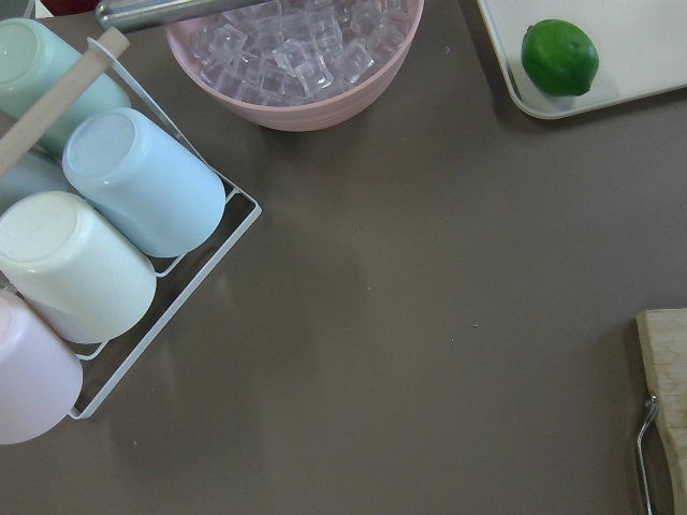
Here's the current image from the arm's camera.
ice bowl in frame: yes
